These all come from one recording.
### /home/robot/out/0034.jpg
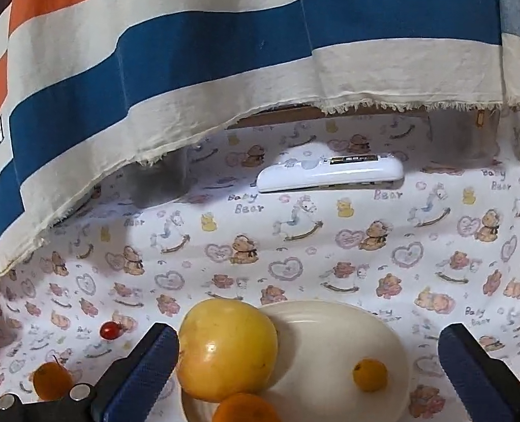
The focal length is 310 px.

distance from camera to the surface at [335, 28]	8.0 inches
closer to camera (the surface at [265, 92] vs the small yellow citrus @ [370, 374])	The small yellow citrus @ [370, 374]
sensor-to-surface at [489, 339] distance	9.9 inches
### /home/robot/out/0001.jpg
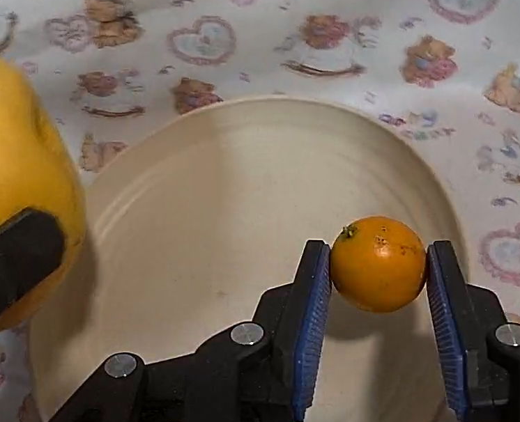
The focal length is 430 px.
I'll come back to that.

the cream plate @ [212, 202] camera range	8.2 inches
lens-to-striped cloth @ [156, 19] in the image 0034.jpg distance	8.0 inches
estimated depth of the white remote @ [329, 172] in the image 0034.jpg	10.9 inches
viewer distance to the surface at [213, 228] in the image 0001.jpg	7.9 inches
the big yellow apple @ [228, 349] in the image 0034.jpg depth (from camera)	8.0 inches
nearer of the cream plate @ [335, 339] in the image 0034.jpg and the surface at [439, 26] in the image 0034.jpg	The surface at [439, 26] in the image 0034.jpg
